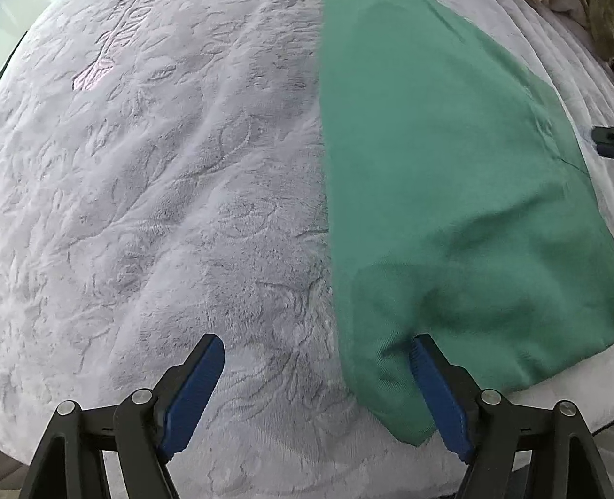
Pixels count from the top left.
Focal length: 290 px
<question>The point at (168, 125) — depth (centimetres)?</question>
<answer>The camera is 16.9 cm from the point at (168, 125).</answer>
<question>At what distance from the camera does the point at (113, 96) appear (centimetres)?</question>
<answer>Somewhere near 17.0 cm.</answer>
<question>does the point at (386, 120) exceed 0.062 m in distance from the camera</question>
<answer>yes</answer>
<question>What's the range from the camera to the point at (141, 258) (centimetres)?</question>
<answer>That's 15.2 cm.</answer>
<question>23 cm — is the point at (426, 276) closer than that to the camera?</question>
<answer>yes</answer>
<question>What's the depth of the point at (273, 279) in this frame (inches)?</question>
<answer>The point at (273, 279) sits about 6.0 in away.</answer>
